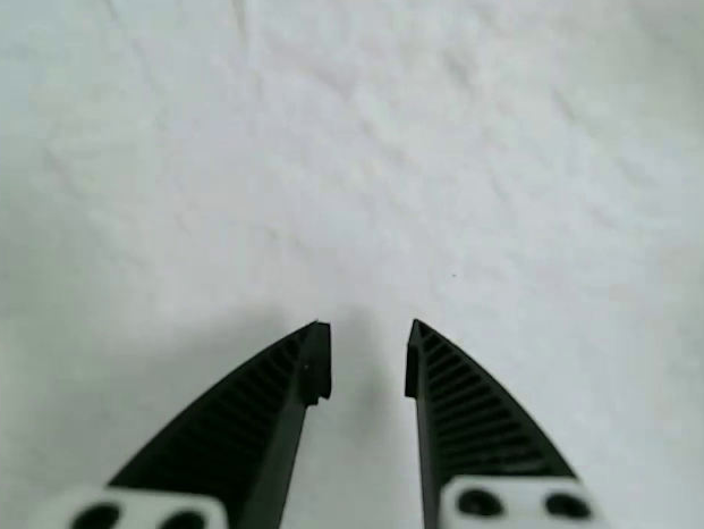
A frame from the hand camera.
Question: what's the real distance the surface at 408,304 to the surface at 180,372
Answer: Around 67 mm.

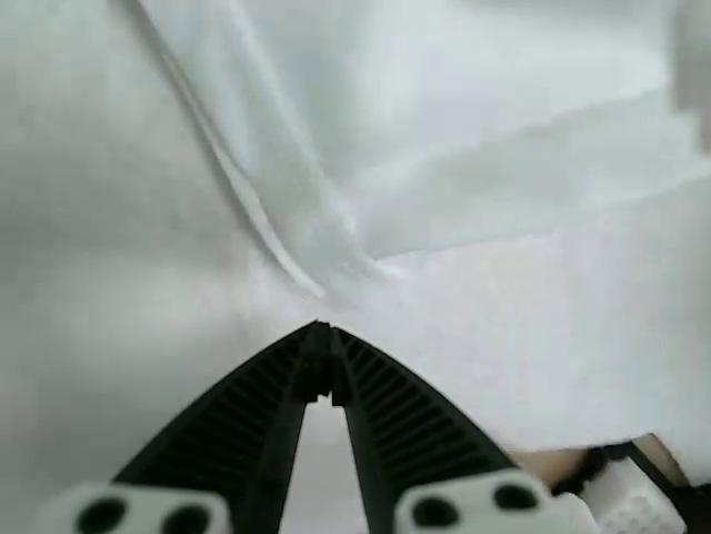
Question: what's the real distance the surface at 103,203 to the surface at 212,510
Answer: Around 92 mm.

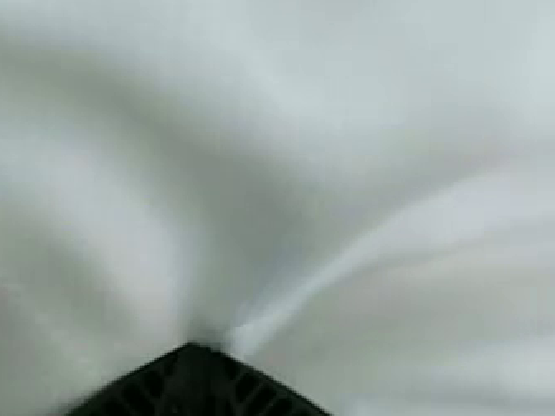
Question: what's the real distance the surface at 179,192 to the surface at 270,278
Answer: Around 26 mm.

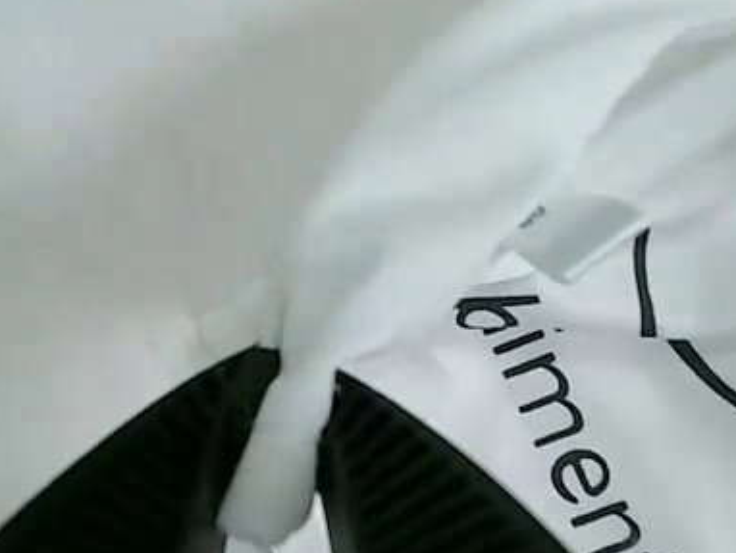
Question: what's the real distance the surface at 195,338 to the surface at 78,299
Answer: Around 31 mm.

